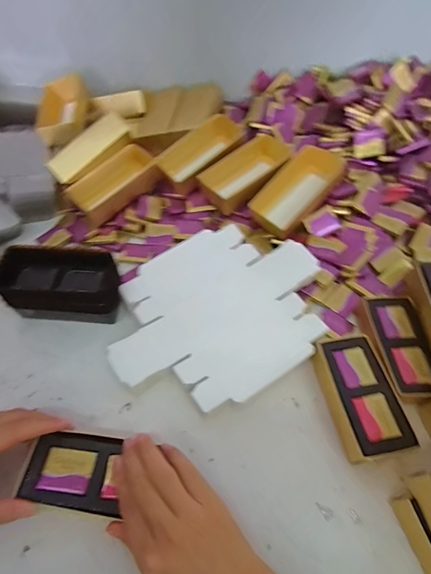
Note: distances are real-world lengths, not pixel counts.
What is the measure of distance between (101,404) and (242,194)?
0.30 m

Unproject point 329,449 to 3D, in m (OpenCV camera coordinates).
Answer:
(0.106, 0.152, 0.284)

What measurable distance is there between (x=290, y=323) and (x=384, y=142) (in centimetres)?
30.6

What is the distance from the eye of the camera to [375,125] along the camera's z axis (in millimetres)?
472

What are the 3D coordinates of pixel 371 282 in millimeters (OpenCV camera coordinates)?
(191, -3, 396)

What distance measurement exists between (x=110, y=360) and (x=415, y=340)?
1.025 feet

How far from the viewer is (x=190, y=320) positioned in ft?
1.14

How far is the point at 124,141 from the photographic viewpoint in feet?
1.53

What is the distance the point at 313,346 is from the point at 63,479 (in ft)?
0.83

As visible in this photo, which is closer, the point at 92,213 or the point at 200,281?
the point at 200,281

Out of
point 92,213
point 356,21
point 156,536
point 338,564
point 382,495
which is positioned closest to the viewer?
point 156,536

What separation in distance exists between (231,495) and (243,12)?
674 mm

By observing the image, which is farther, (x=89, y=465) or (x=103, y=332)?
(x=103, y=332)

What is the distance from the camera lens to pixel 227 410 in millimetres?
307

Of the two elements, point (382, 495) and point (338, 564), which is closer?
point (338, 564)

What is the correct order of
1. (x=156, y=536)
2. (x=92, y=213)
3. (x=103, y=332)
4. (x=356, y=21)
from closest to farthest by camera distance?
(x=156, y=536) → (x=103, y=332) → (x=92, y=213) → (x=356, y=21)

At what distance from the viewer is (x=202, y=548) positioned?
19.3 cm

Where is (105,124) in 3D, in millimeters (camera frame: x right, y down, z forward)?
(-140, -203, 439)

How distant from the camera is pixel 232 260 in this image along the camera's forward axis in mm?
389

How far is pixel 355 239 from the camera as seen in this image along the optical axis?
43.0cm

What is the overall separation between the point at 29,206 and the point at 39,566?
413mm

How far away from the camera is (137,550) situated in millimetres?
195

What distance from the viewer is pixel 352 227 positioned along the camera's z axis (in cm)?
43.5
